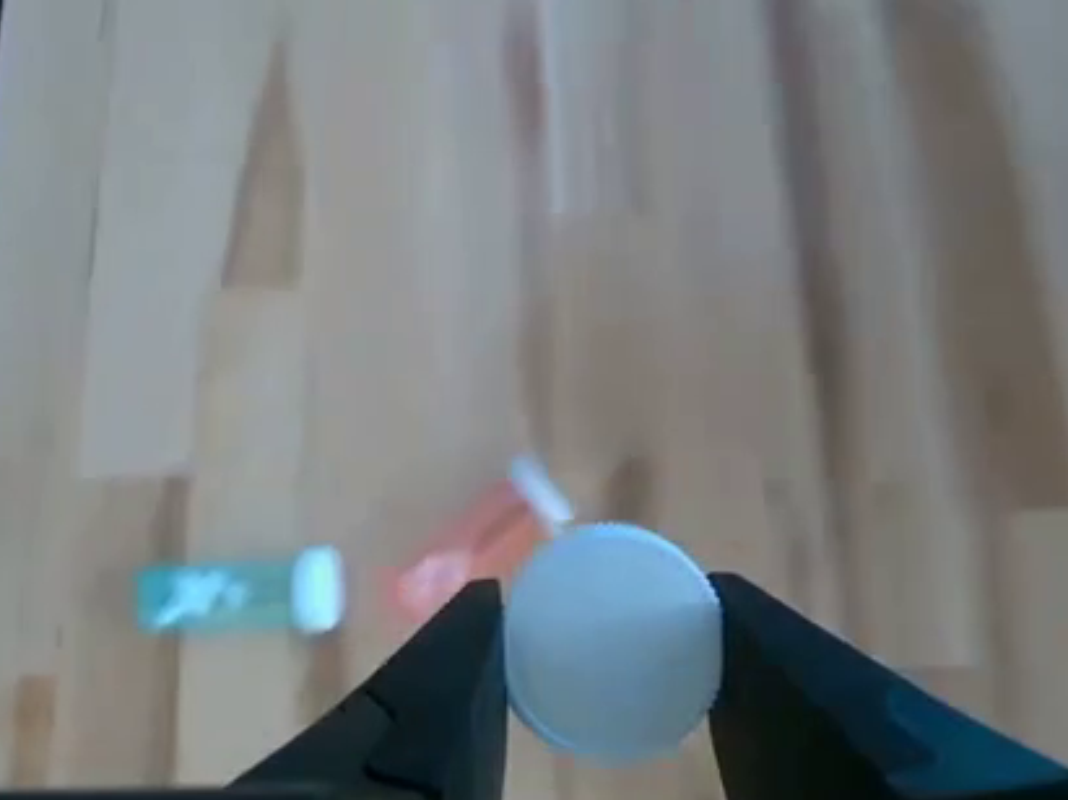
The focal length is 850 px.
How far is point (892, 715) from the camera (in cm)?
6.9
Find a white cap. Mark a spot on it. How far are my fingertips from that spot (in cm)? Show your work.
Where the fingertips would meet: pixel (612, 614), depth ≈ 10.9 cm
White cap: pixel (611, 601), depth ≈ 9.7 cm
Ahead = object depth − fingertip depth = 9.7 − 10.9 = -1.2 cm
Right of the fingertips ≈ -0.1 cm
Down from the fingertips ≈ -0.4 cm
Total distance = √(ahead² + right² + down²) = √((-1.2)² + (-0.1)² + (-0.4)²) = 1.3 cm
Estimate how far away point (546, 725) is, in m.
0.095
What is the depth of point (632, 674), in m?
0.095
